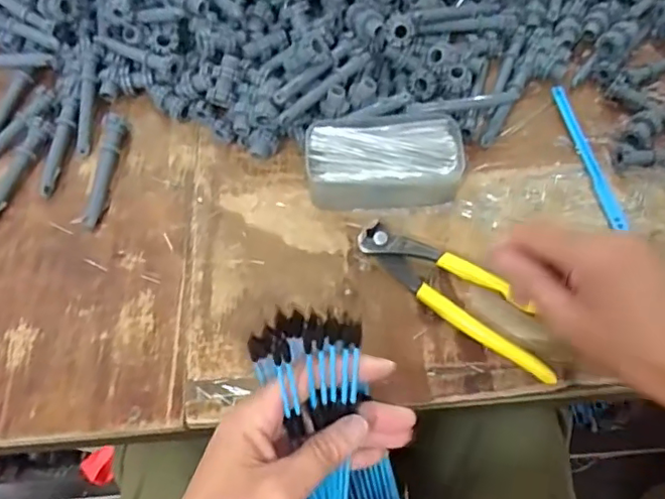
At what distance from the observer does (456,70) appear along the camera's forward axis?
1.537ft

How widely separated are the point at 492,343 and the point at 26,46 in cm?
46.7

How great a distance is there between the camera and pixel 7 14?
1.695 feet

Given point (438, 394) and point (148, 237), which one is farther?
point (148, 237)

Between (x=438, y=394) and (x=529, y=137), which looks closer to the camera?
(x=438, y=394)

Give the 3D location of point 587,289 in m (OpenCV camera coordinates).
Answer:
(0.141, 0.022, 0.311)

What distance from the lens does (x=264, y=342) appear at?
294 mm

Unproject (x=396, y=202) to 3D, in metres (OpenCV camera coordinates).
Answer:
(0.049, -0.036, 0.437)

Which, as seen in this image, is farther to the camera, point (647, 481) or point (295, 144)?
point (647, 481)

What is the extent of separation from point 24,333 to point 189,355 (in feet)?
0.39

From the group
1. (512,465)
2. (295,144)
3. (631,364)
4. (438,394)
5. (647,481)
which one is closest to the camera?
(631,364)

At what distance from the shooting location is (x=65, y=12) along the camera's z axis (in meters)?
0.51

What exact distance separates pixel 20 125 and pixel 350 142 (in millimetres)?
272

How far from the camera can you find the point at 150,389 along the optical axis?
1.269 ft

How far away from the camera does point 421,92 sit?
0.48m

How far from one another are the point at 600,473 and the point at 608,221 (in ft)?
2.73

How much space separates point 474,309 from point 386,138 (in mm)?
147

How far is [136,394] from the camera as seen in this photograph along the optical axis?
0.39 metres

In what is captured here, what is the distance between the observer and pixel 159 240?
44.1 cm

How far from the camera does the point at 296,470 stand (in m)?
0.28

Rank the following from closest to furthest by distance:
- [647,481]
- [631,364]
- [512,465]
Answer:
[631,364], [512,465], [647,481]

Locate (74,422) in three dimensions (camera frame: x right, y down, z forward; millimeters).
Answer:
(-166, 111, 377)

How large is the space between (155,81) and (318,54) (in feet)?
0.47
